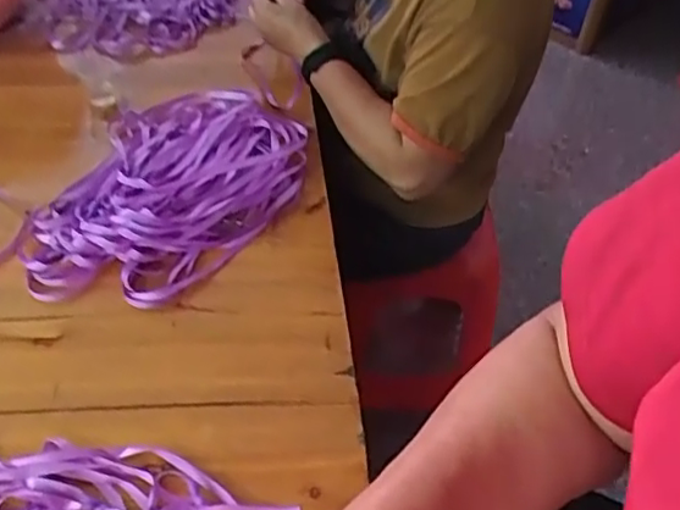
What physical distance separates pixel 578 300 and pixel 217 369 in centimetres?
46.4

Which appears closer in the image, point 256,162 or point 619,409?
point 619,409

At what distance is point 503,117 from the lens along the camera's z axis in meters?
0.841

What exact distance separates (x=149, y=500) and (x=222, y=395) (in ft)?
0.413

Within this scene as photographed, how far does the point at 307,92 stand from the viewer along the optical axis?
3.523 feet

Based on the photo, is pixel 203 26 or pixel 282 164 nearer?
pixel 282 164

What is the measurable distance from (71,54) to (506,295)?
1.187m

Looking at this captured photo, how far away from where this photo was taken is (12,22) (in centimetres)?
117.7

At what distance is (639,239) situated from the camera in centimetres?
30.5

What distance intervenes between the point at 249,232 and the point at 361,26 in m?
0.438

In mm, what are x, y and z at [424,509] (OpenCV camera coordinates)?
(33, 98, 283)

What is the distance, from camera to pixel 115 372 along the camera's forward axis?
71.5cm

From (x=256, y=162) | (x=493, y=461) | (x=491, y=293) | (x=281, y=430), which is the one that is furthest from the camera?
(x=491, y=293)

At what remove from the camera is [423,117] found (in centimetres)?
94.5

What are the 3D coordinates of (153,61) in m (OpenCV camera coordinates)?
(-0.302, -0.313, 1.172)

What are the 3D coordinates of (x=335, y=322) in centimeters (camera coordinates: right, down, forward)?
(-0.5, 7.2, 77.7)

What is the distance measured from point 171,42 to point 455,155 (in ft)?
1.778

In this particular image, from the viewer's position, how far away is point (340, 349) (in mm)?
751

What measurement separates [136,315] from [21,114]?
40.7 cm

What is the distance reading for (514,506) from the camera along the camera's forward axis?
0.335 m

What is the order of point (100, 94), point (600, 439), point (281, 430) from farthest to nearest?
1. point (100, 94)
2. point (281, 430)
3. point (600, 439)

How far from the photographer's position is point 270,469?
0.660 meters
